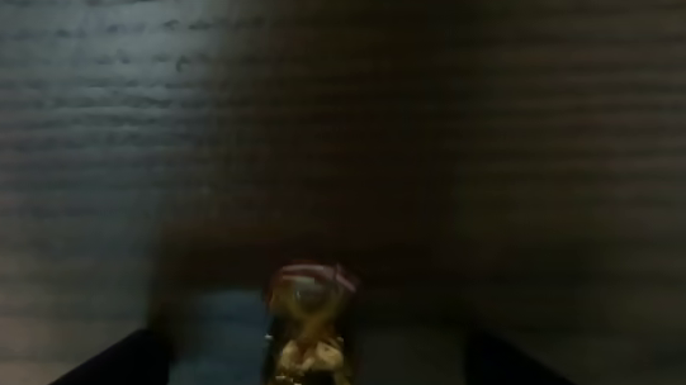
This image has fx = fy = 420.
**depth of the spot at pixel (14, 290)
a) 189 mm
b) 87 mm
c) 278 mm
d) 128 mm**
b

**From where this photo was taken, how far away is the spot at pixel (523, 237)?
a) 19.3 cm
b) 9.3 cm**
b

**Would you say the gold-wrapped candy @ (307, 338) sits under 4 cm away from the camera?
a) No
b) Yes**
a

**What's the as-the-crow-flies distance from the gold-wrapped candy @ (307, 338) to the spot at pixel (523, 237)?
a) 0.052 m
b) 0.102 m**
a

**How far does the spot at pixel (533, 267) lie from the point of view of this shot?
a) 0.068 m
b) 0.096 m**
b

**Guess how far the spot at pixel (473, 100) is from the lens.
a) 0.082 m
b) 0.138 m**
a

